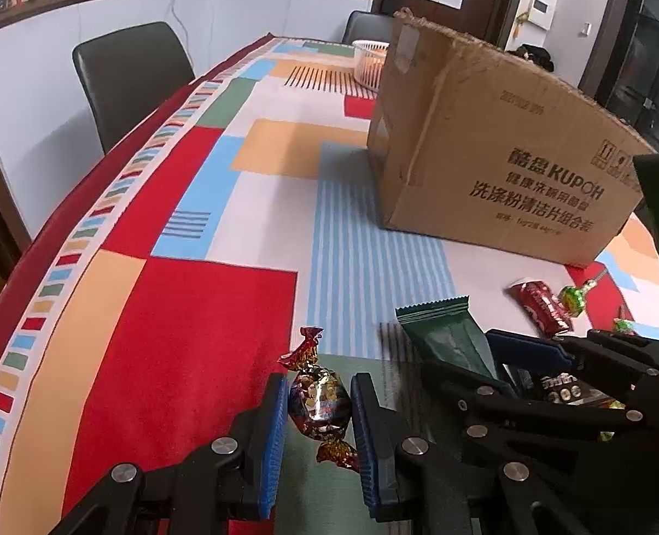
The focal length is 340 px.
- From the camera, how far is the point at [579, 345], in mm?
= 131
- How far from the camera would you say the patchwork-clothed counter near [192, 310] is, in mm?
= 175
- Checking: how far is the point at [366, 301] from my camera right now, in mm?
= 200
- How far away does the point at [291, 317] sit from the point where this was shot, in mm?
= 184
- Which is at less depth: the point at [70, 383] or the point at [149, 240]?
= point at [70, 383]
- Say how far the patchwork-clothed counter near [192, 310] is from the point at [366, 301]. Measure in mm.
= 102
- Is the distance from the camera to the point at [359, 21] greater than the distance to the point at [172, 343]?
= yes
